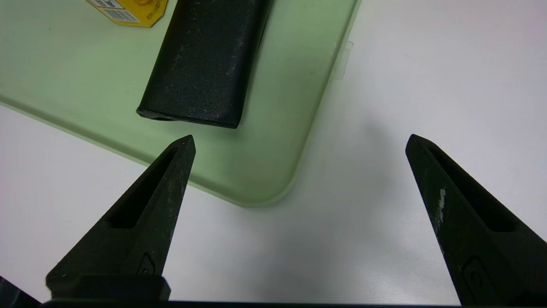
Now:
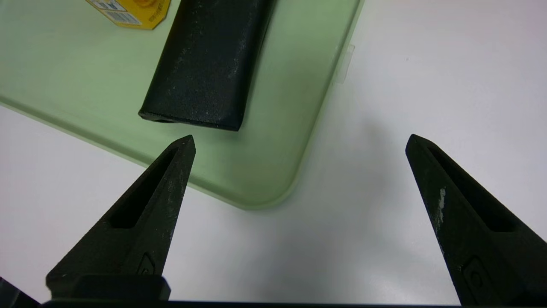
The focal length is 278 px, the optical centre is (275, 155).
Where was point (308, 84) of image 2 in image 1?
[306, 81]
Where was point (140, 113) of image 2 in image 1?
[138, 110]
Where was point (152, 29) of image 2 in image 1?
[150, 27]
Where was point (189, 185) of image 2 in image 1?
[189, 183]
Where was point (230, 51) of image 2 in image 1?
[228, 48]
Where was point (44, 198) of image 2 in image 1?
[43, 196]
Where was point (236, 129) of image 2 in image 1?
[235, 126]
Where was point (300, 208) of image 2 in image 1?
[299, 205]
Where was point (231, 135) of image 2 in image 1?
[230, 133]
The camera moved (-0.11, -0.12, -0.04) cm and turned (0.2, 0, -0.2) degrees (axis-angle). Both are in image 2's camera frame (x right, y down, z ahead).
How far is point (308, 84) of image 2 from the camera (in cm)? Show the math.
Same point in image 1: (306, 81)
Lens distortion: small
Corrected for the turn = (306, 81) rotated by (-0.2, 0, 0.2) degrees = (306, 82)
Parallax in x = 306 - 308 = -2 px, too small to triangulate
Estimated depth ≈ 20.7 cm
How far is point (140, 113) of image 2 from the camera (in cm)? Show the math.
Same point in image 1: (138, 110)
Lens distortion: small
Corrected for the turn = (138, 110) rotated by (-0.2, 0, 0.2) degrees = (138, 111)
Parallax in x = 138 - 140 = -2 px, too small to triangulate
Estimated depth ≈ 18.7 cm
